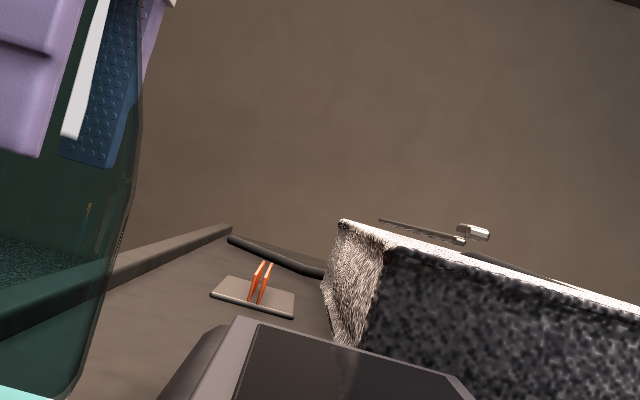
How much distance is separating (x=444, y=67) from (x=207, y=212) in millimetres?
2099

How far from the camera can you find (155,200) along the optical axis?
14.196 feet

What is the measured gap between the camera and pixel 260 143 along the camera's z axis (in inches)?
171.33

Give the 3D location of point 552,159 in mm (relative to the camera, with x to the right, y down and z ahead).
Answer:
(1775, -309, 4423)

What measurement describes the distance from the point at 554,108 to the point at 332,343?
456.5 cm

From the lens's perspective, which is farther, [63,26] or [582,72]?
[582,72]

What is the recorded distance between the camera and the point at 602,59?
4.435 meters

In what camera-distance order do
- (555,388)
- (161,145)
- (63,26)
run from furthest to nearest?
(161,145) > (555,388) > (63,26)

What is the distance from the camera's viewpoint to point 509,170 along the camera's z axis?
14.477ft

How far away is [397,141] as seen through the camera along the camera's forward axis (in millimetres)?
4385

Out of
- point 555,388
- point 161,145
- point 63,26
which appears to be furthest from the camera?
point 161,145

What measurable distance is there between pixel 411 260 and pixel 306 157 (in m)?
4.057

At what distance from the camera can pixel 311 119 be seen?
436.4cm

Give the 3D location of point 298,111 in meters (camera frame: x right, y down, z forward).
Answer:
(-0.162, -0.666, 4.361)

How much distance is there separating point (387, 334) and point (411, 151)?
413.4 centimetres

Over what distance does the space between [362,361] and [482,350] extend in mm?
96

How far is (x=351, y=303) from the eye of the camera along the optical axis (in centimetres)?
43.8

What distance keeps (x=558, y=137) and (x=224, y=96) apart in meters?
2.557

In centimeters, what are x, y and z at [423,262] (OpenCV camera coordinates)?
(5.8, 3.5, 32.3)

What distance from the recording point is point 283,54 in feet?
14.293

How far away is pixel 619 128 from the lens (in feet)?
14.566

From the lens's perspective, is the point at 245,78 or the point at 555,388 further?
the point at 245,78

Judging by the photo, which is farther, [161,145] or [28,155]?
[161,145]
